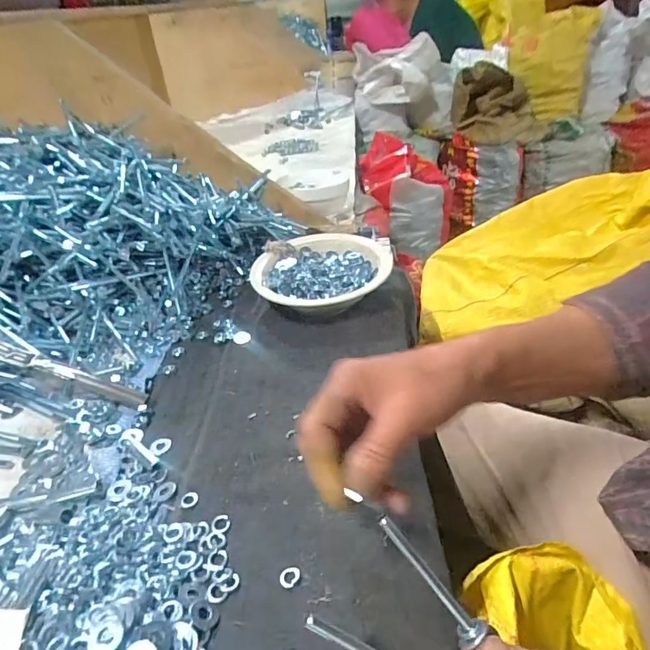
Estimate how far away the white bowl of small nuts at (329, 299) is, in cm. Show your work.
Edge pixels: (249, 271), (391, 271)
Real span ≈ 18.2 cm
Span in the image = 391 − 249 = 142 px
Focal length ≈ 460 px
Depth = focal length × real span / span in the image = 460 × 18.2 / 142 = 59.0 cm
